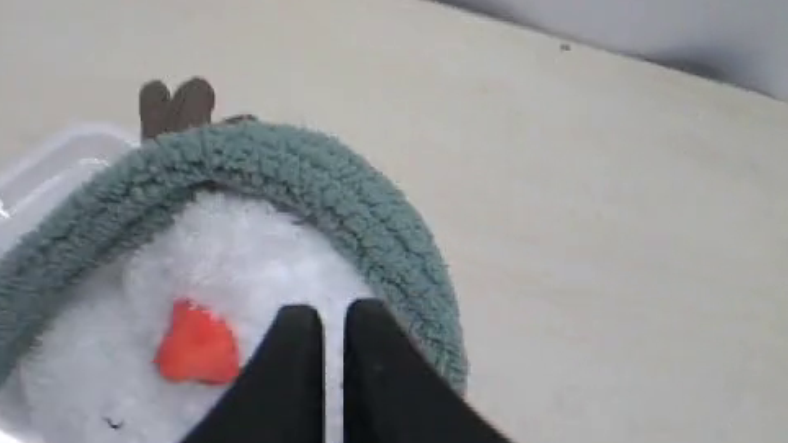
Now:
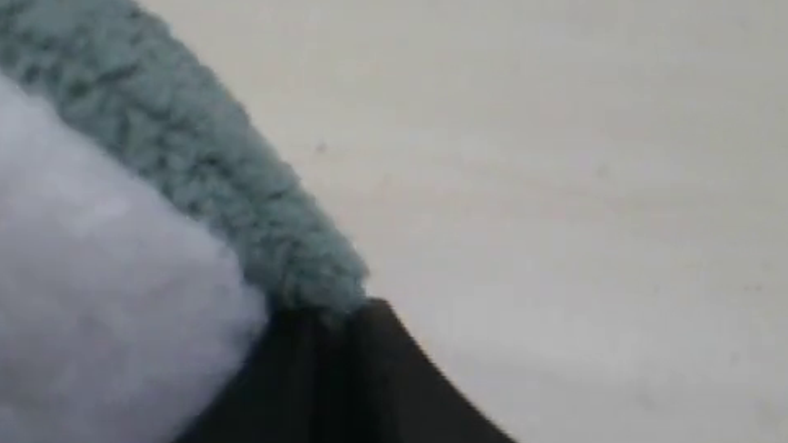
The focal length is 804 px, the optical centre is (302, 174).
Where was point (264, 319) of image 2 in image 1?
moved
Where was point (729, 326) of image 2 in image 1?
[609, 374]
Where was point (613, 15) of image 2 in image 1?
[556, 189]
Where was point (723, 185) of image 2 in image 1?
[612, 294]
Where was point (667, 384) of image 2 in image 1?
[571, 402]
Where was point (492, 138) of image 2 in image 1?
[482, 250]
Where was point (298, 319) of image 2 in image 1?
on the gripper
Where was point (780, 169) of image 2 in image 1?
[646, 289]
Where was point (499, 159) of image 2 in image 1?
[485, 262]
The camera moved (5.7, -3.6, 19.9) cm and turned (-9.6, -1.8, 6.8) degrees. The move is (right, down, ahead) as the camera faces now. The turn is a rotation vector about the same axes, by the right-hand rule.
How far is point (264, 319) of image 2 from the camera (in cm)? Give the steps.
Match in image 1: it moved, so can't triangulate
Estimated depth ≈ 11.8 cm
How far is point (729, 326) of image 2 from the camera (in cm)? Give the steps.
Match in image 1: (609, 374)
Lens distortion: small
With the camera's turn undone = (609, 374) rotated by (9.6, 1.8, -6.8) degrees = (644, 199)
Parallax in y = 199 - 326 = -127 px
Pixels from centre = 199 - 174 = 25 px
Depth = (focal length * move down - pixels from centre * move ahead) / parallax = (804 * (-3.6) - 25 * 19.9) / (-127) = (-2894.4 - 497.5) / (-127) = -3391.9 / (-127) = 26.7 cm
